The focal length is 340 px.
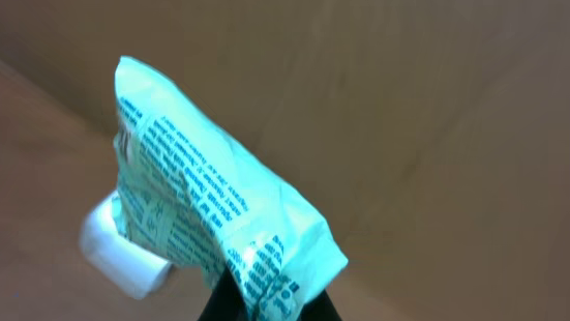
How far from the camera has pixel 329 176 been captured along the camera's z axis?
14.70 inches

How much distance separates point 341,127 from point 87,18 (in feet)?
1.019

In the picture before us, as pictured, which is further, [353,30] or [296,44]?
[296,44]

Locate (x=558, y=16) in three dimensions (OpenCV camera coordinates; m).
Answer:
(0.176, -0.093, 0.213)

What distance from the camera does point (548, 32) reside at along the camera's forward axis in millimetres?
221

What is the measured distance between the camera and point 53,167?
0.398 m

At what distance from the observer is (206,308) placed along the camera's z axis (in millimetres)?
66

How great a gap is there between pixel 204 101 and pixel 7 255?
246 millimetres

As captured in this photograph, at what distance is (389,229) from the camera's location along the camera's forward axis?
0.389 metres

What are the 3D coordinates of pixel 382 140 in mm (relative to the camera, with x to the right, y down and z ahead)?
(92, -19, 320)

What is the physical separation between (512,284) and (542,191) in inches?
5.39

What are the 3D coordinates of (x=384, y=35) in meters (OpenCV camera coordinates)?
(0.078, -0.098, 0.261)

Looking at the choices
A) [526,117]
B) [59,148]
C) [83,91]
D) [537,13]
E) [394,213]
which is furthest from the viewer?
[83,91]

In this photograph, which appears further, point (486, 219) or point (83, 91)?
point (83, 91)

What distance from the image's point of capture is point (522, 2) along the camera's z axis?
0.216 metres

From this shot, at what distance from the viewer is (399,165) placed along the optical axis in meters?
0.330

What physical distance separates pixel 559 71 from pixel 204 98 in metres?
0.315

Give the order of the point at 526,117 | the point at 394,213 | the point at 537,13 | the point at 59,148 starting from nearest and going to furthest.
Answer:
the point at 537,13 → the point at 526,117 → the point at 394,213 → the point at 59,148

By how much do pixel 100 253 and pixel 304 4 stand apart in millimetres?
315

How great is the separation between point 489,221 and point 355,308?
0.604ft

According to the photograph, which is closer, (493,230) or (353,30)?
(353,30)

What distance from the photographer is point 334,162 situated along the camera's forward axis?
35.8cm

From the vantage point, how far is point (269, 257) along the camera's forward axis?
2.99 inches
